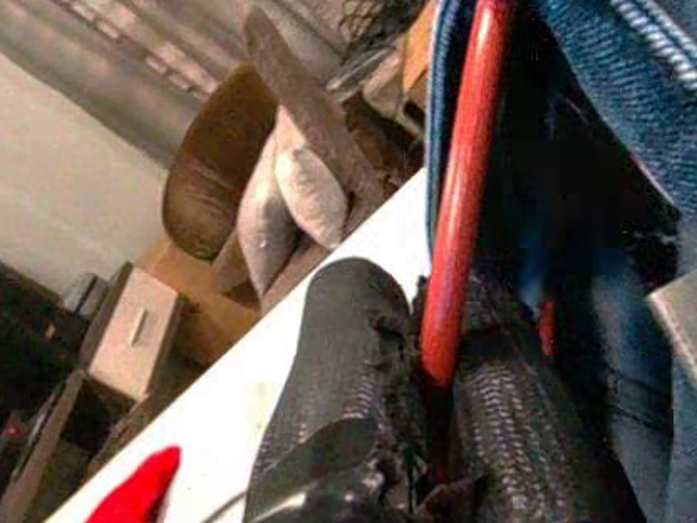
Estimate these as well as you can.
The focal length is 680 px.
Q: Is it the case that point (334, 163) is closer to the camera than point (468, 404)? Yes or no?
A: no
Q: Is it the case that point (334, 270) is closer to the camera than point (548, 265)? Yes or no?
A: yes
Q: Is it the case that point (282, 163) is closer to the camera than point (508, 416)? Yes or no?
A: no
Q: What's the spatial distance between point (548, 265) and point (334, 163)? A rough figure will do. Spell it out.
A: one hundred eight centimetres
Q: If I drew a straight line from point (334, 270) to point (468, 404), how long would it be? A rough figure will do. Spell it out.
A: two centimetres
